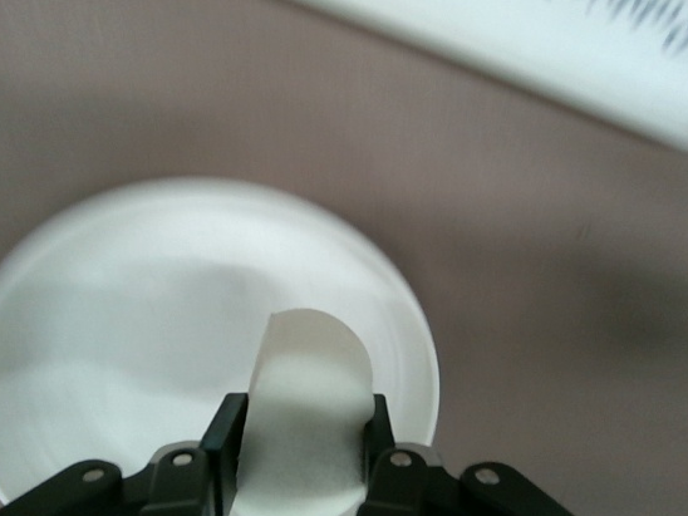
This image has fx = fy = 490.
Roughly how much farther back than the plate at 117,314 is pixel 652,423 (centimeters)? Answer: 5.9
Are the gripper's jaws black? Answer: Yes, they are black.
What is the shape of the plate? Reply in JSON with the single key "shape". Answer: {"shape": "round"}
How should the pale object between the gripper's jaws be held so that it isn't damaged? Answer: Gently, without squeezing hard
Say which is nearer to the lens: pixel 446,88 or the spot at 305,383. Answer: spot at 305,383
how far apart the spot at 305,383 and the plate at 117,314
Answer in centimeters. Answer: 11.2
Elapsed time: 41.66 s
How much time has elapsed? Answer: 41.66 s
